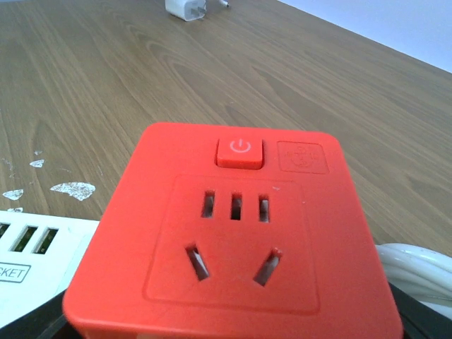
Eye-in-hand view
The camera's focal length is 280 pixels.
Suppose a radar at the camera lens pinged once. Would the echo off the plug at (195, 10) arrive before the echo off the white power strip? no
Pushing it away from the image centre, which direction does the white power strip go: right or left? left
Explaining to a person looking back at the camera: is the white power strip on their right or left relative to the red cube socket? right
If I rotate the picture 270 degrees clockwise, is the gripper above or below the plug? above
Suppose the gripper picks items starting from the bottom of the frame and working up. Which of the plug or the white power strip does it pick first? the white power strip
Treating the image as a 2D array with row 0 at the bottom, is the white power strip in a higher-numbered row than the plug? no
